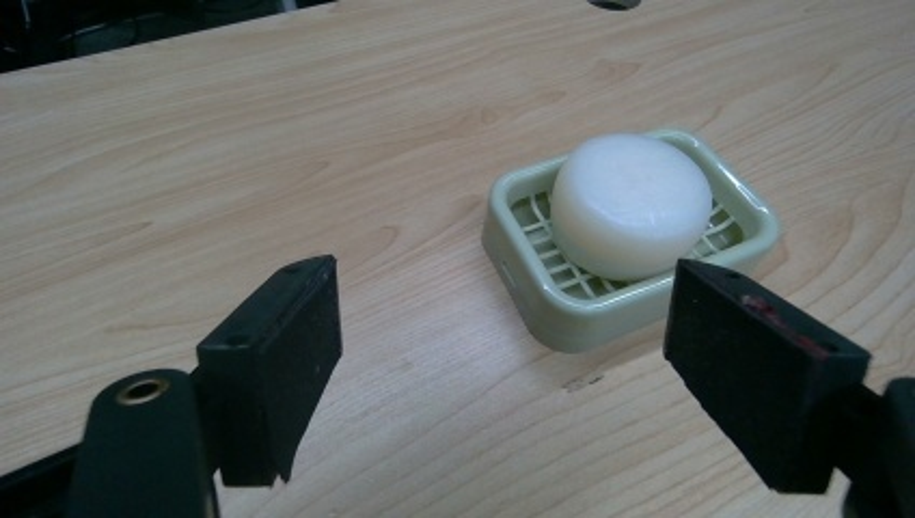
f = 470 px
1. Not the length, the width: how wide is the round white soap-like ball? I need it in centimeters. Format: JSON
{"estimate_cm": 6.2}
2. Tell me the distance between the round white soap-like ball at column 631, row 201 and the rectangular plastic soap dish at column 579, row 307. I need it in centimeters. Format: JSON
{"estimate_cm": 4.9}
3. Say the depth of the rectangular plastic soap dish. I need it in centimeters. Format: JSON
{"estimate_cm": 18.6}
